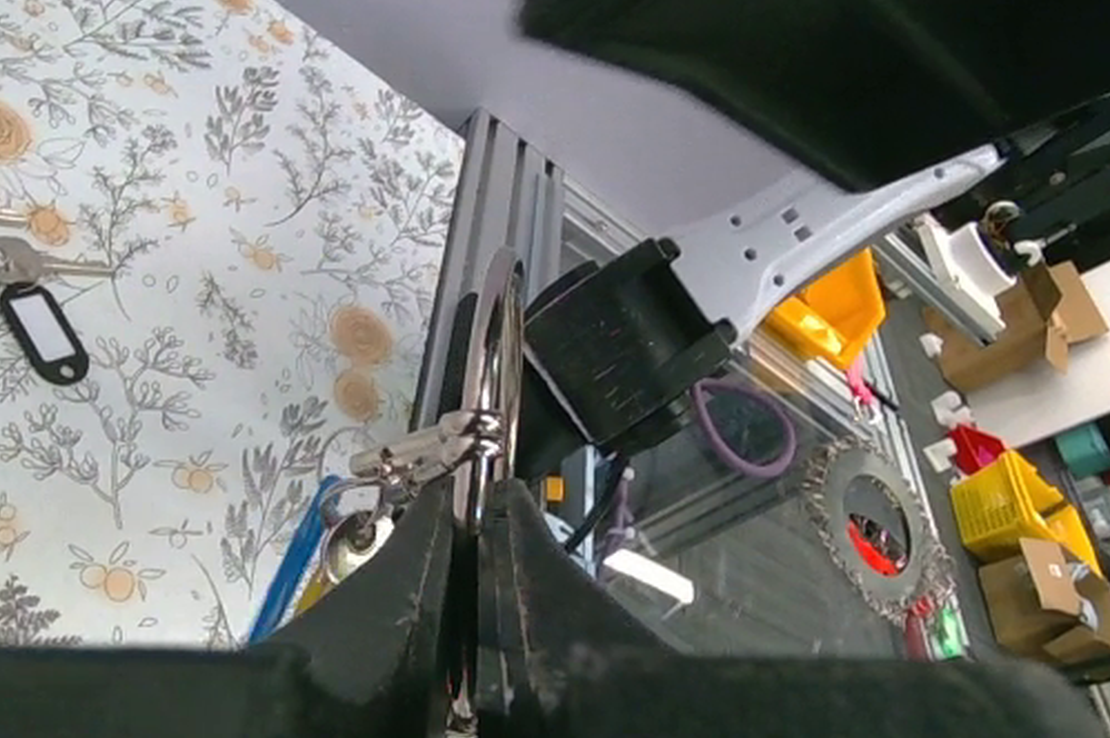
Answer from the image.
Suppose a toy car drives from the dark-framed tag near [43, 327] straight to the photo's left side. Does it have to cross the middle of the photo?
(1) yes
(2) no
Answer: (2)
Suppose I mirror this picture across its horizontal axis. Would the dark-framed tag near [43, 327] then appear on the right or left?
(1) left
(2) right
Answer: (1)
